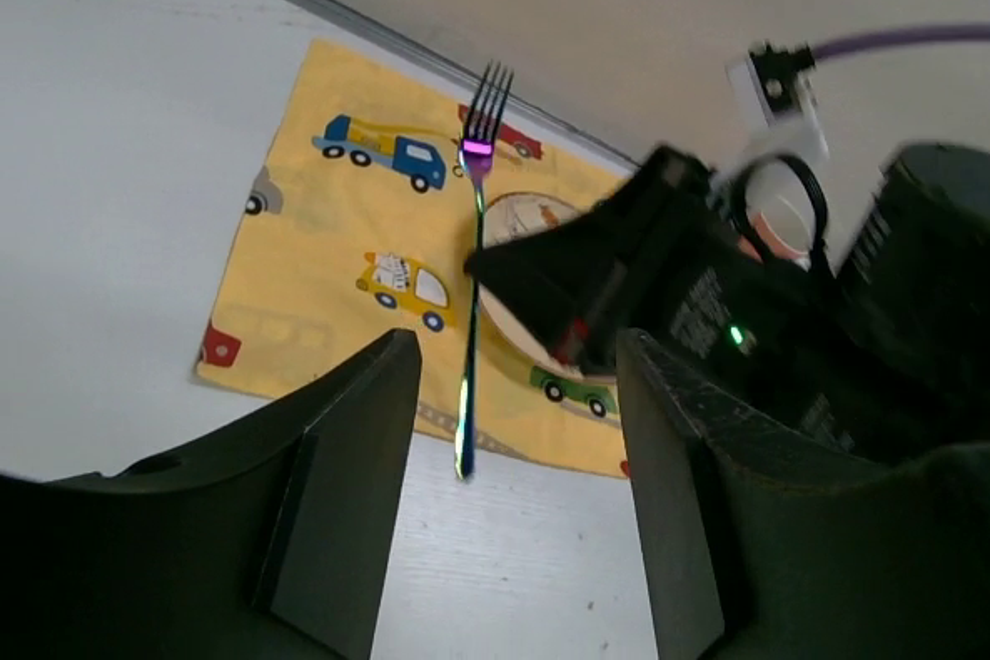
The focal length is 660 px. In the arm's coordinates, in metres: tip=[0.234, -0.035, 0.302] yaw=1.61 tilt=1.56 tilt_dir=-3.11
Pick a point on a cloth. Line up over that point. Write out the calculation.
Cloth: pixel (354, 241)
Going straight down, the gripper lands at: (242, 593)
Offset right in the image ~ 0.019 m
Offset up in the image ~ 0.256 m
Image right, in the arm's axes = (cos(yaw), sin(yaw)) = (cos(1.61), sin(1.61)) = (-0.039, 0.999)
Image up, in the arm's axes = (-sin(yaw), cos(yaw)) = (-0.999, -0.039)
Move = offset right * image right + offset up * image up = 0.019 * (-0.039, 0.999) + 0.256 * (-0.999, -0.039) = (-0.256, 0.009) m
Goal = tip + move = (0.234, -0.035) + (-0.256, 0.009) = (-0.022, -0.026) m
Distance to move = sqrt((-0.256)**2 + 0.009**2) = 0.256 m
Lined up to begin with (within 0.02 m)? 0.256 >= 0.02, so no
